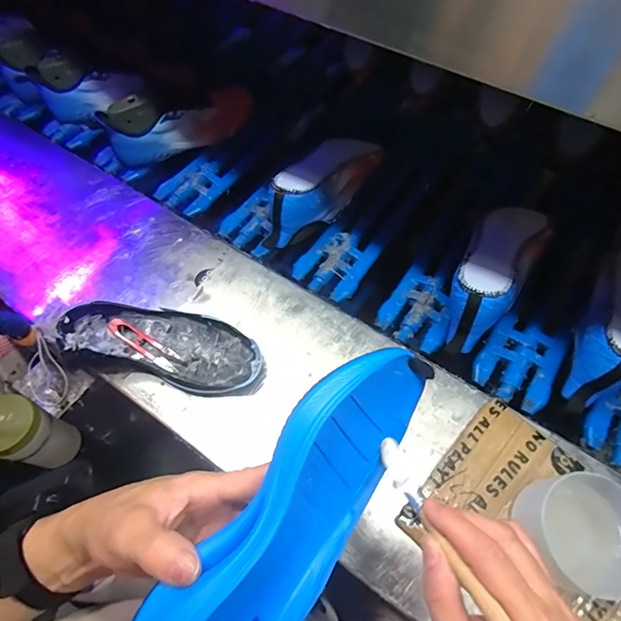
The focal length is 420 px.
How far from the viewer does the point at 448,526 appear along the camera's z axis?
254 millimetres

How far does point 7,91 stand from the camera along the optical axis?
0.837 meters

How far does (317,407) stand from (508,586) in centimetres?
14.2

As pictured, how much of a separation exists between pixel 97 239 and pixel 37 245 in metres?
0.086

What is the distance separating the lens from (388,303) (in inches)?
23.32

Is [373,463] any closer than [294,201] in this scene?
Yes

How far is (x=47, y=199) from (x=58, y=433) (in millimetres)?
366

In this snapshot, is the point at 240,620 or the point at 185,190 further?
the point at 185,190

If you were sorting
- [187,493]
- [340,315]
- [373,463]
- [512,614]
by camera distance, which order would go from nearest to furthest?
[512,614]
[187,493]
[373,463]
[340,315]

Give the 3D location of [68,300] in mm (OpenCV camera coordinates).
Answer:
(-323, -13, 555)

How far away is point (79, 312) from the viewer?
51.0 centimetres

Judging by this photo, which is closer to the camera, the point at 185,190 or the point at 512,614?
the point at 512,614

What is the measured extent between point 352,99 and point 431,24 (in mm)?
197

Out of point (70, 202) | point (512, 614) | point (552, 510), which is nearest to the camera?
point (512, 614)

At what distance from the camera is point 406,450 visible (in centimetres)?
45.6

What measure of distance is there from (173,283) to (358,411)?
1.217ft

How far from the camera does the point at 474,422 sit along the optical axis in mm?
467

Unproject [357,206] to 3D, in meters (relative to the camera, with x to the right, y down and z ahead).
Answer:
(0.078, -0.175, 0.697)

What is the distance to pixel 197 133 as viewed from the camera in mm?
734

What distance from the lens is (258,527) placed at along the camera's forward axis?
0.251m

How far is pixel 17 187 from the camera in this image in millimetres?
656

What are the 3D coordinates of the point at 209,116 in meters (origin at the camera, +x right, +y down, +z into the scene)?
(-0.179, -0.345, 0.740)

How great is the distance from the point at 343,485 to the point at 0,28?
106.3 centimetres
